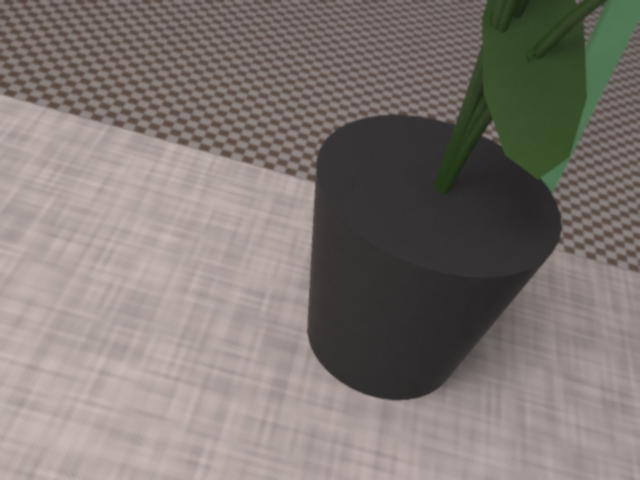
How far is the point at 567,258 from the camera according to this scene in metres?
0.396

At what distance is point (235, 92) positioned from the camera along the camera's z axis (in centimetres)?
206.5

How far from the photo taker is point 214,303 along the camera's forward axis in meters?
0.328

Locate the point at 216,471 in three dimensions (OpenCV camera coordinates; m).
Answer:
(-0.033, 0.073, 0.274)

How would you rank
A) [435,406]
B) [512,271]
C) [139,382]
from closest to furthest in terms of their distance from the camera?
[512,271], [139,382], [435,406]

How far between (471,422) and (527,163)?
0.114 meters

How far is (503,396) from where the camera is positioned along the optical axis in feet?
1.064

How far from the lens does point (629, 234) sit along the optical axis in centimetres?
197.6

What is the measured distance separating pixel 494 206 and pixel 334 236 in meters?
0.055

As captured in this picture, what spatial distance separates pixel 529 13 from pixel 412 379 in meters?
0.128

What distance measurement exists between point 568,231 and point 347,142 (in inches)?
68.05

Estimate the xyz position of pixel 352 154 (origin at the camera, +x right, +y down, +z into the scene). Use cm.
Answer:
(1.1, -2.8, 28.8)

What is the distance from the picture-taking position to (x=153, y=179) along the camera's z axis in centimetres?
37.5

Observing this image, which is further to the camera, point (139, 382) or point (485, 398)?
point (485, 398)

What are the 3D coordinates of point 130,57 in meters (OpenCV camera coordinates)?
(-0.453, -0.436, 2.080)

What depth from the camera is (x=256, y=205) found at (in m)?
0.376

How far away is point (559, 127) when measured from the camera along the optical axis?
241 mm

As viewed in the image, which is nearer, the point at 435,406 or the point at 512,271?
the point at 512,271

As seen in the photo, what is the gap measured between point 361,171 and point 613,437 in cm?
14.0

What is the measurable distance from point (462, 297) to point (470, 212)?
3.1 centimetres

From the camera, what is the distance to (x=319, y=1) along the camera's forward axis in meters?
2.519

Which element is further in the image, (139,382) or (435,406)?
(435,406)

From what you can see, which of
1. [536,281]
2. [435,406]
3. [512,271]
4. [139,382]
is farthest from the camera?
[536,281]
